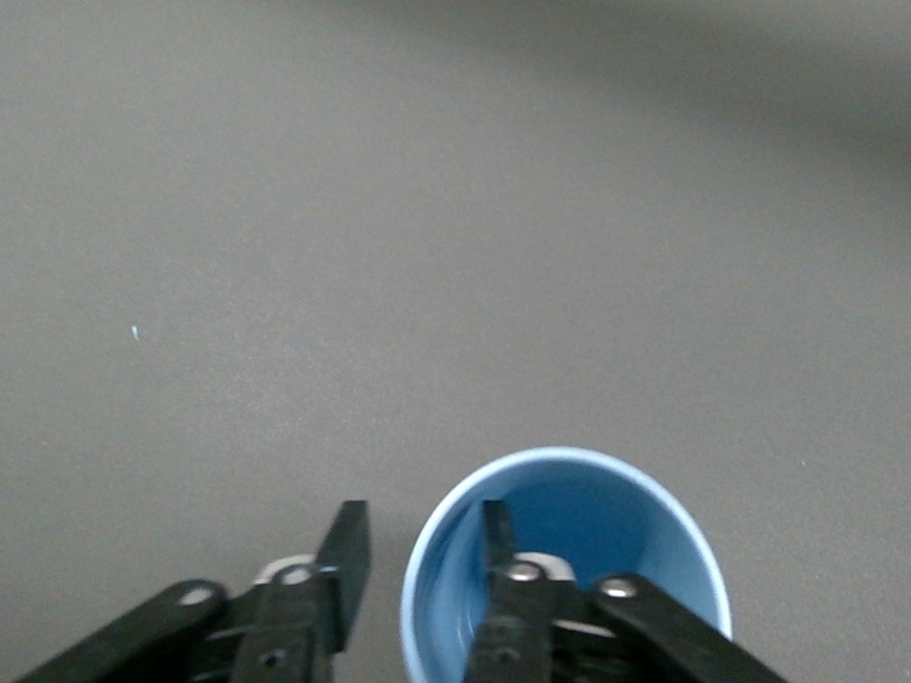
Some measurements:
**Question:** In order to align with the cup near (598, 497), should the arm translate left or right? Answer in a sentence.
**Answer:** With the gripper as reference, the cup near (598, 497) sits to the right.

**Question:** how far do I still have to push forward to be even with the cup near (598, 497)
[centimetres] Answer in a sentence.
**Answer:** Moving straight along its axis, the tool tip reaches the level of the cup near (598, 497) after 2.8 cm.

